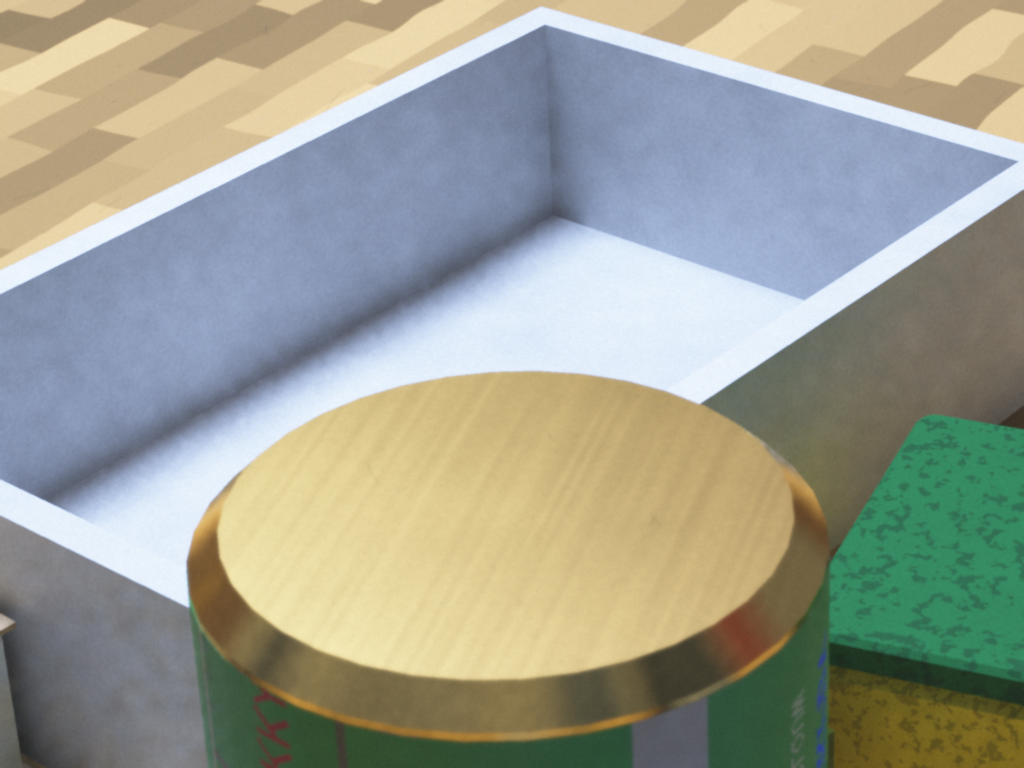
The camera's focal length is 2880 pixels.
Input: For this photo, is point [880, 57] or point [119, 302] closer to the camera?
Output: point [119, 302]
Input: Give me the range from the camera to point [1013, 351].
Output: 552 millimeters
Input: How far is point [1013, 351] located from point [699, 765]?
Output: 259 millimeters
